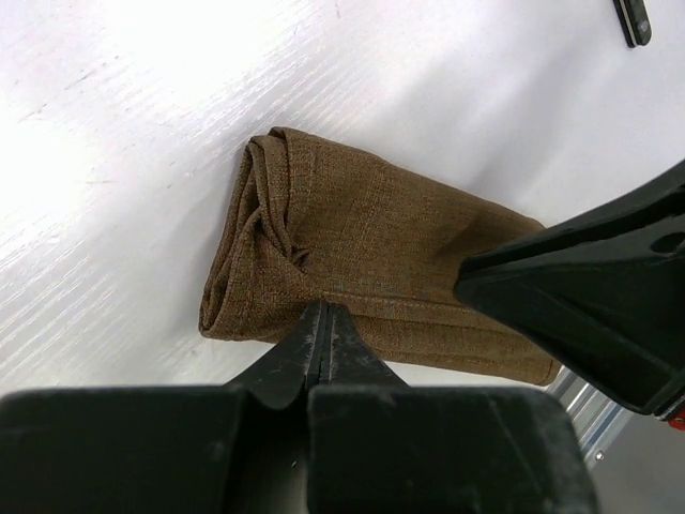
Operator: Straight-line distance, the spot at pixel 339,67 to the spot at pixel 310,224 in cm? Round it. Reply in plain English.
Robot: Measured in 3D, the distance from the spot at pixel 339,67 to the spot at pixel 310,224 is 7 cm.
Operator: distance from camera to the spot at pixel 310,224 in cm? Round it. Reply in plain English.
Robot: The distance from the camera to the spot at pixel 310,224 comes out to 17 cm.
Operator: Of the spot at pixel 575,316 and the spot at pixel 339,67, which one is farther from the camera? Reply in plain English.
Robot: Seen from the camera, of the spot at pixel 339,67 and the spot at pixel 575,316 the further one is the spot at pixel 339,67.
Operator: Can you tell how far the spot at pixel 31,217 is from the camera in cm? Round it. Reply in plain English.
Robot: From the viewpoint of this photo, the spot at pixel 31,217 is 14 cm away.
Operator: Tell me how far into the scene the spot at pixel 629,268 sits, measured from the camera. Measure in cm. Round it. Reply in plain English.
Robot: In this image, the depth of the spot at pixel 629,268 is roughly 12 cm.
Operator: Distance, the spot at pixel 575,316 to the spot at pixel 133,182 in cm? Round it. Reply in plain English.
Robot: Between the spot at pixel 575,316 and the spot at pixel 133,182, the distance is 16 cm.
